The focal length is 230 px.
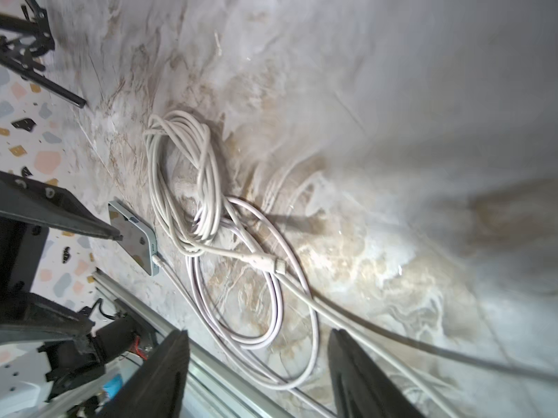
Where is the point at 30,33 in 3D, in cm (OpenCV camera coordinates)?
(-43.1, -28.4, 36.7)

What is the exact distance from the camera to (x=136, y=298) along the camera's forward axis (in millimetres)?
462

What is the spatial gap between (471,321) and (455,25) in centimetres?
12.3

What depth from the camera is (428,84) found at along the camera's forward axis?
0.109 metres

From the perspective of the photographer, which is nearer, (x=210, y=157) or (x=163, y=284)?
(x=210, y=157)

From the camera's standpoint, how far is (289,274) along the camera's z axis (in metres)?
0.183

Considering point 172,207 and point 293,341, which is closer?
point 293,341

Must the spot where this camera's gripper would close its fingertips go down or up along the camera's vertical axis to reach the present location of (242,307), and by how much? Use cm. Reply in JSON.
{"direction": "down", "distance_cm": 4.1}

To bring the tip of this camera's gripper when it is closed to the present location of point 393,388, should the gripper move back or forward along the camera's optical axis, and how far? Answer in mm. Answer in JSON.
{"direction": "back", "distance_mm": 27}

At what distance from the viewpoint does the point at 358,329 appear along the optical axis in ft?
0.521

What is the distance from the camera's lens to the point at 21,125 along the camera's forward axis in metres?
0.529

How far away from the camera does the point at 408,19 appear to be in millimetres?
108

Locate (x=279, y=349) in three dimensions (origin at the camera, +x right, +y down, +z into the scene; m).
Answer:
(0.000, 0.116, 0.210)

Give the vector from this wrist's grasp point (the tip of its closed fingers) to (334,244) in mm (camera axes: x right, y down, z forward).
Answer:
(43, -29, 59)

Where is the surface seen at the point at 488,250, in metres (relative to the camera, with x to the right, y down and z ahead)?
(0.091, 0.017, 0.111)

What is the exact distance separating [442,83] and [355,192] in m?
0.059

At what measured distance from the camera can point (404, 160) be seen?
0.397 ft

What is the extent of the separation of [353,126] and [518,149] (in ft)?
0.212

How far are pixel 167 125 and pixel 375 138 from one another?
0.617 ft

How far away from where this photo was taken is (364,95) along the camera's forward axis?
12.5 centimetres

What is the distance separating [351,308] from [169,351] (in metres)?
0.118

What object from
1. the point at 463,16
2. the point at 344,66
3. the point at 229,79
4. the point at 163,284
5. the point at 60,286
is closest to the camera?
the point at 463,16

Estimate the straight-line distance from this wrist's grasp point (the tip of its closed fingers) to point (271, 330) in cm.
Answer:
12.2

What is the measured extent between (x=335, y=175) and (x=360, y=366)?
9.5cm

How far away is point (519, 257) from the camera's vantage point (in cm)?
10.5

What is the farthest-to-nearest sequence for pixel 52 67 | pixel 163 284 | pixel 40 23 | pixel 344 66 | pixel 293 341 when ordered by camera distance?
pixel 52 67 → pixel 40 23 → pixel 163 284 → pixel 293 341 → pixel 344 66

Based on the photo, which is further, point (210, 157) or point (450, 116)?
point (210, 157)
